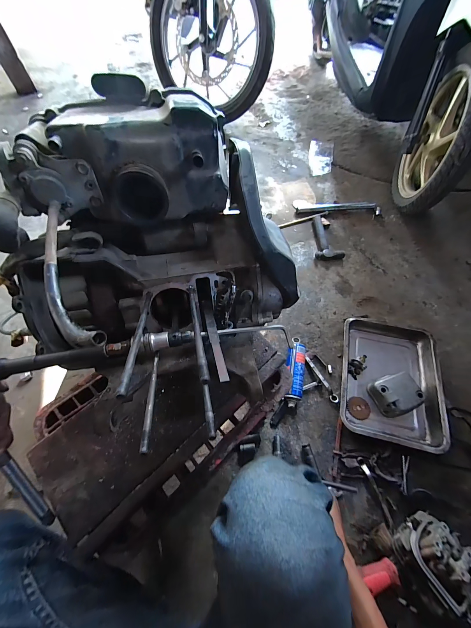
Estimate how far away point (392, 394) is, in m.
0.66
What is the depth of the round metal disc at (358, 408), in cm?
70.1
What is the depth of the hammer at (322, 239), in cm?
96.3
